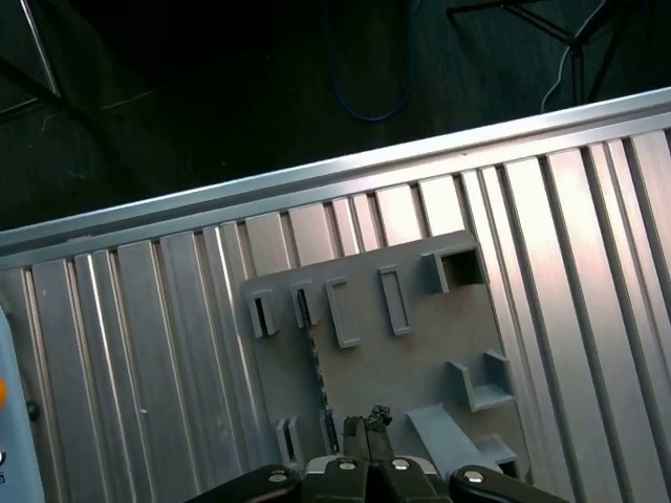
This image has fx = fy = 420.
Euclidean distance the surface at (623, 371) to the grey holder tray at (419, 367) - 179mm.
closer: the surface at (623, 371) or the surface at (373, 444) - The surface at (373, 444).
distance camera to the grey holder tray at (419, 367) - 355mm.
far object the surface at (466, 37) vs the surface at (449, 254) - The surface at (466, 37).
